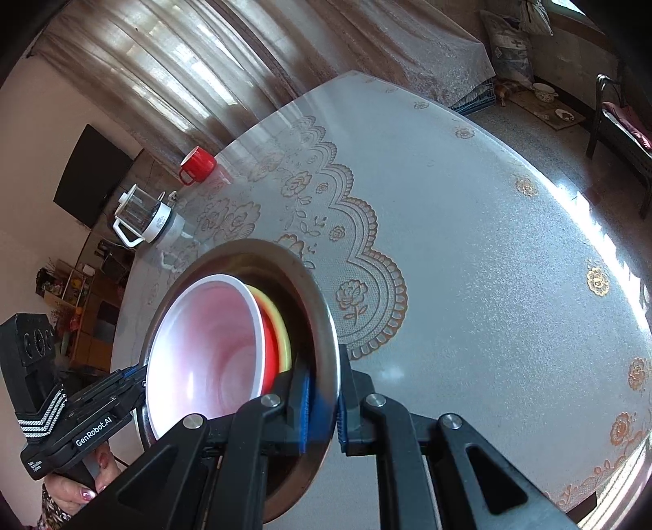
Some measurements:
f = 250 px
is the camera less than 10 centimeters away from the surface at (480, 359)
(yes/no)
no
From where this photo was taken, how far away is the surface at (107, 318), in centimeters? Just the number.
235
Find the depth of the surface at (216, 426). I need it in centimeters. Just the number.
7
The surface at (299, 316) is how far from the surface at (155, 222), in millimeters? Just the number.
721
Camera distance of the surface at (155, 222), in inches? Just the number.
24
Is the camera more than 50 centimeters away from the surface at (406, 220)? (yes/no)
no
